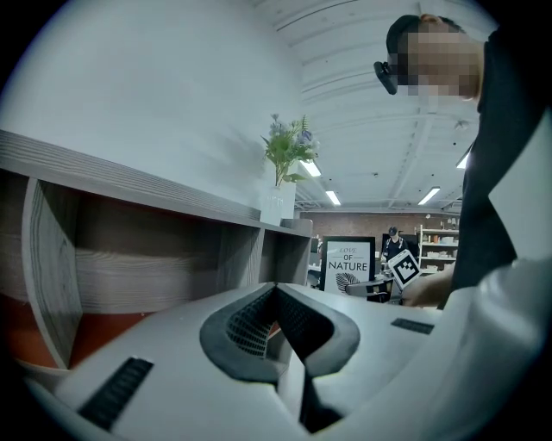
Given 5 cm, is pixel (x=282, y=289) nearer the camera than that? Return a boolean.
False
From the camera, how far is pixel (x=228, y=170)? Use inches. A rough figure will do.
12 in
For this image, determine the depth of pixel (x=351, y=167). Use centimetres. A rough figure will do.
242 cm
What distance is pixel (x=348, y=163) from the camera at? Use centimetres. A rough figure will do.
231 cm
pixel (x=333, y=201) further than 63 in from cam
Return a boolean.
True
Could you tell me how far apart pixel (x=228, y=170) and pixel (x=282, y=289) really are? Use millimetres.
314 mm
